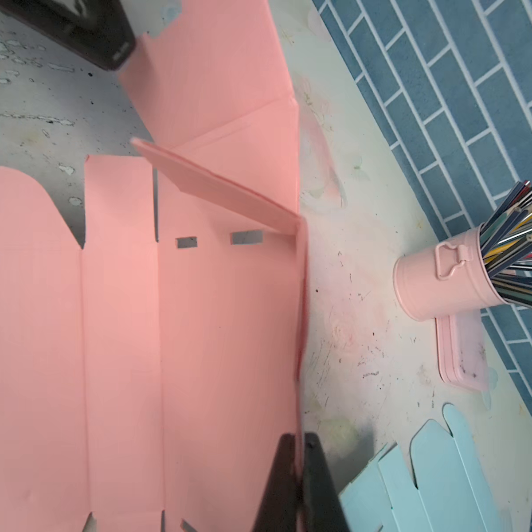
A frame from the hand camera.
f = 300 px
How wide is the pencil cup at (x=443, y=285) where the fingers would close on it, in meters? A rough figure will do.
about 0.11 m

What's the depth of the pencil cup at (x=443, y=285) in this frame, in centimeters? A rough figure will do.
about 37 cm

